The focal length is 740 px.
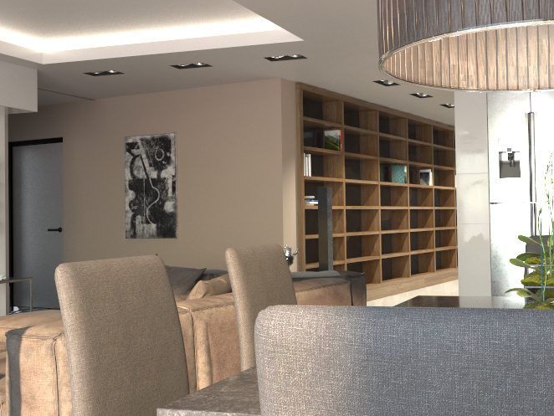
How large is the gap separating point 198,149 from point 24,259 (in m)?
3.10

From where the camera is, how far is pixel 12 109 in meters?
7.23

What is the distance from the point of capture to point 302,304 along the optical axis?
403 centimetres

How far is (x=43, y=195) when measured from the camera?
975 cm

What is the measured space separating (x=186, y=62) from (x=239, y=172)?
1.44 metres

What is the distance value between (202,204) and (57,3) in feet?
9.70

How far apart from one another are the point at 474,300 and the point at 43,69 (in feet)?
19.5

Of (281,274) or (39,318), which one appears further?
(39,318)

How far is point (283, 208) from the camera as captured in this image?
766 centimetres

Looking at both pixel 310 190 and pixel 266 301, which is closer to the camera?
pixel 266 301

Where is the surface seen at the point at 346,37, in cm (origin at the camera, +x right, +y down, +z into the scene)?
(55, -138, 591)

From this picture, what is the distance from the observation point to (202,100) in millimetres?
8263

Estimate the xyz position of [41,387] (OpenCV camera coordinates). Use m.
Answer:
(-0.83, 0.64, 2.81)

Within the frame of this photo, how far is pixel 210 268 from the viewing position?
8187mm

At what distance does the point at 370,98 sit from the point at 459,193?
215 cm

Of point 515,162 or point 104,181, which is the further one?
point 104,181

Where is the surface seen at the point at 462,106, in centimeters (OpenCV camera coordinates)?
(187, -103, 729)

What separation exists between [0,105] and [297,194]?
113 inches

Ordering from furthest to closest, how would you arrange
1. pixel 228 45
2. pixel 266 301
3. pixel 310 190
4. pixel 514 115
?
pixel 310 190, pixel 514 115, pixel 228 45, pixel 266 301

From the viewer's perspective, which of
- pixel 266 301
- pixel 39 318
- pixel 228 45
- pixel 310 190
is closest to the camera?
pixel 266 301

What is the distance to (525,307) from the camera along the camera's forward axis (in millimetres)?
1536

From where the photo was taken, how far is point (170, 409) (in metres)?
1.18

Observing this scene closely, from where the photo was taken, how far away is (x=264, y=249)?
8.00 ft
